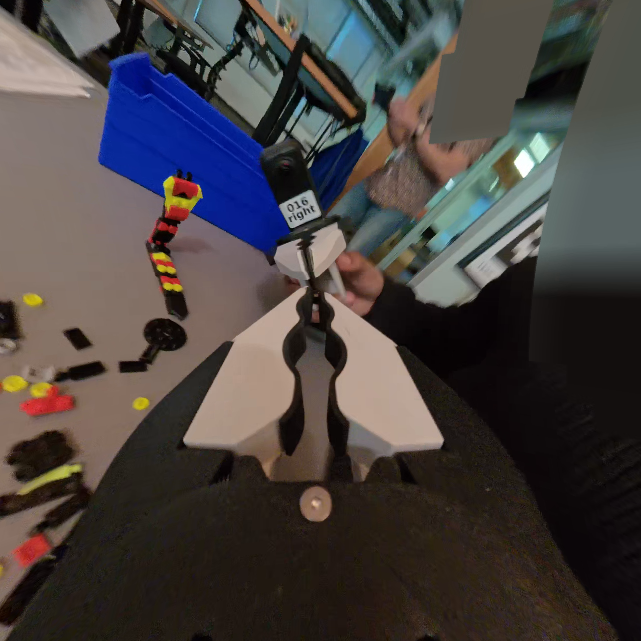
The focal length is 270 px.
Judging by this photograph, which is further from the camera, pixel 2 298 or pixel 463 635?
pixel 2 298

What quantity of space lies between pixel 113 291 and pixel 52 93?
0.352 m

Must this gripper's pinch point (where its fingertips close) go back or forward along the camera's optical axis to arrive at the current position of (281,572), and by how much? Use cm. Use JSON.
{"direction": "back", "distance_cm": 11.1}

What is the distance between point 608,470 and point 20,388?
1.068 feet

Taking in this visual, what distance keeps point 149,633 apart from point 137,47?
18.808ft

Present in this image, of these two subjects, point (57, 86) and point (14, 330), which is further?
point (57, 86)

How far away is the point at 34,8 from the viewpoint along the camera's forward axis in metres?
1.923

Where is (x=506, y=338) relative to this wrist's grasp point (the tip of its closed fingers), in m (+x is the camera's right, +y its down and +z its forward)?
(0.190, 0.032, 0.122)

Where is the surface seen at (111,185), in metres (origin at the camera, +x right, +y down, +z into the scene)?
(-0.236, -0.152, 0.303)

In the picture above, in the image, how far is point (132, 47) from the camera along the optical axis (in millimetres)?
2965

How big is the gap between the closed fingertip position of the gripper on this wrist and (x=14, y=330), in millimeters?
176

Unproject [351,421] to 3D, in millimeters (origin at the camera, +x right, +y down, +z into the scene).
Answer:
(8, 26, 69)

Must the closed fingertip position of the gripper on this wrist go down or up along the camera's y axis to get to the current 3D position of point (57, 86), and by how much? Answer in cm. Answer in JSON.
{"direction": "up", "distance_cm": 30.6}

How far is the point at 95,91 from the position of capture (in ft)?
1.430

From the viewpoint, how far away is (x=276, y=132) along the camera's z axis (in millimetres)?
2207

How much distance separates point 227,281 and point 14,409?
0.219 meters

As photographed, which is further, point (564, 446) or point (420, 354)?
point (420, 354)

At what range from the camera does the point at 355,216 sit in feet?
5.360

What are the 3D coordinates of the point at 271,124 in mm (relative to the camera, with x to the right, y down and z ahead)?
(-255, -1031, 1413)

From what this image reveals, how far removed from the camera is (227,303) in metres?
0.302

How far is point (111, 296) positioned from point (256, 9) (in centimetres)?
159.9

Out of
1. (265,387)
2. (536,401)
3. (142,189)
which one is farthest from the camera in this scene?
(142,189)

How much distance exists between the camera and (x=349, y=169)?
2032 mm

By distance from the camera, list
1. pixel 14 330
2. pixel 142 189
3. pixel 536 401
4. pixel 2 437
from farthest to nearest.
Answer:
pixel 142 189
pixel 536 401
pixel 14 330
pixel 2 437

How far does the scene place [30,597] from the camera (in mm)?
101

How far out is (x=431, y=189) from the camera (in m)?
1.428

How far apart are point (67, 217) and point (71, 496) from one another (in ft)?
0.749
